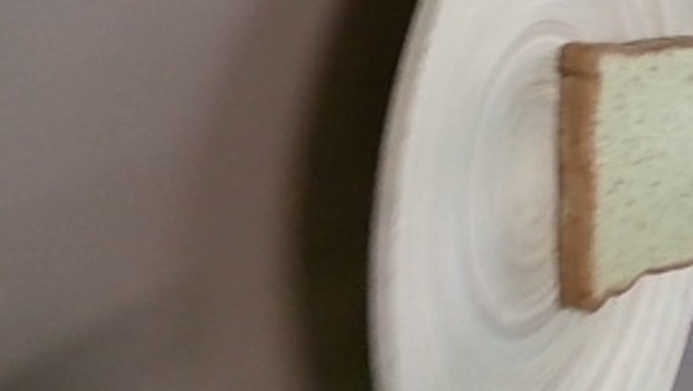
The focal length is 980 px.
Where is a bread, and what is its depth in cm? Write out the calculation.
Location: (661, 117)
Edge pixels: (661, 41), (661, 271)
Span in the image = 271 - 41 = 230 px
Actual span ≈ 10.6 cm
Depth = focal length * actual span / span in the image = 980 * 10.6 / 230 = 45.2 cm
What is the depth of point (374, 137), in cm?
32.9
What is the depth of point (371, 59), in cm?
32.6
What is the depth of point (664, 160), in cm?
42.9
